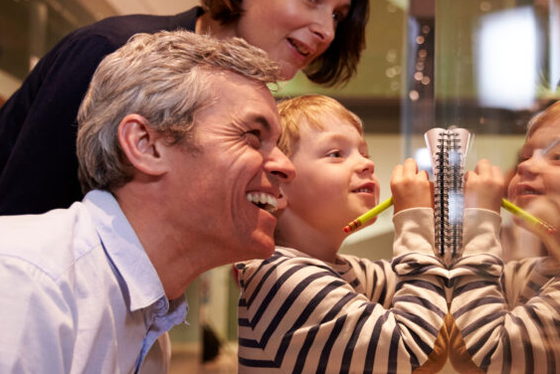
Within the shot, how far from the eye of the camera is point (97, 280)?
2.84 ft

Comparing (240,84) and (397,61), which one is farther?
(397,61)

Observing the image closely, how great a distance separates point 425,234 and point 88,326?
0.46 meters

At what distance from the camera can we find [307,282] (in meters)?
1.04

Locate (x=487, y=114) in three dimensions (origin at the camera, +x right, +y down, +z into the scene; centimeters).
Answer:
(27, -9, 92)

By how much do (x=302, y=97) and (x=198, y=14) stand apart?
0.99 ft

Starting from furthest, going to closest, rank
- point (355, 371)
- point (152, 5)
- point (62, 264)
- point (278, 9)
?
point (152, 5) → point (278, 9) → point (355, 371) → point (62, 264)

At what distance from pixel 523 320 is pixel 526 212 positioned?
5.2 inches

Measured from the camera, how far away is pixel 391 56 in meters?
1.45

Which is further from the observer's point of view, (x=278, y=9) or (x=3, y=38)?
(x=3, y=38)

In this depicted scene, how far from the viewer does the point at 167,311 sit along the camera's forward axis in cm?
100

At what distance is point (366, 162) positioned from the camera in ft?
3.79

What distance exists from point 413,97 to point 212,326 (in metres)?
1.39

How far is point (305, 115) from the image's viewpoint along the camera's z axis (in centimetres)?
119

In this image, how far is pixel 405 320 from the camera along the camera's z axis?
959 mm

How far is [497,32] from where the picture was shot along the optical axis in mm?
920

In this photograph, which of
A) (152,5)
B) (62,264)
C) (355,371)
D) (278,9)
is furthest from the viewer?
(152,5)

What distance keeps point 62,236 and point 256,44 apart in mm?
596

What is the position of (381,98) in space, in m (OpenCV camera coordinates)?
(0.19, -0.17, 1.35)

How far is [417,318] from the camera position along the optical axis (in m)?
0.96

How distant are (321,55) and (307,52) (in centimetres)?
7

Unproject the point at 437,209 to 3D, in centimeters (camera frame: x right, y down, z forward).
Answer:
(22, 3, 101)

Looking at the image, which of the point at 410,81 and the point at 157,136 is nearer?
the point at 157,136
